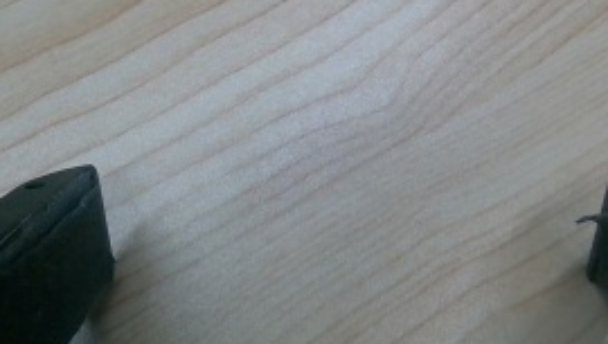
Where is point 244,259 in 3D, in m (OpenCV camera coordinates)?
(-0.012, 0.018, 0.099)

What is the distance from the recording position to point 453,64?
11.8 centimetres

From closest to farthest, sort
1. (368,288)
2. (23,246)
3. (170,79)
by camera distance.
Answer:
1. (23,246)
2. (368,288)
3. (170,79)

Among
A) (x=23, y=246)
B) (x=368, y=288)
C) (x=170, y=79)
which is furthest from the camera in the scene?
(x=170, y=79)

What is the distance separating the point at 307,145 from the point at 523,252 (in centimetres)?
5.1

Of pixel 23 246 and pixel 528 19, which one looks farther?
pixel 528 19

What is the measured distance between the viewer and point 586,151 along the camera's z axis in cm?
10.8

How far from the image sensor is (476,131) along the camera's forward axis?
11.0cm

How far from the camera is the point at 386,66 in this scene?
118 millimetres

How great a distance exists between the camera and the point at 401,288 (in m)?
0.096

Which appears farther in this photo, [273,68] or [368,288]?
[273,68]

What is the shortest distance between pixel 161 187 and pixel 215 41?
0.040 m

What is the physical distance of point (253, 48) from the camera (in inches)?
4.76

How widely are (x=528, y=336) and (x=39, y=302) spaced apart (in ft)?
0.277

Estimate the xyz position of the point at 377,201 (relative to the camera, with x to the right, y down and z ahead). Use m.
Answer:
(0.016, 0.006, 0.104)

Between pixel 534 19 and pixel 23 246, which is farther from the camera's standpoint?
pixel 534 19

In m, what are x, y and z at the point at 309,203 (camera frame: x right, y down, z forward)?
(0.001, 0.007, 0.104)

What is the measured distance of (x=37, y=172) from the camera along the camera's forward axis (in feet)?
0.355

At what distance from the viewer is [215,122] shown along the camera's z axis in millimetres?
113

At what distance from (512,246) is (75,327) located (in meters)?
0.082

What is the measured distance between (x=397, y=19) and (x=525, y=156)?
0.152 ft

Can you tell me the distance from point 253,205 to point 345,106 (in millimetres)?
32

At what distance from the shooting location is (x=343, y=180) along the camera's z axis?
106mm
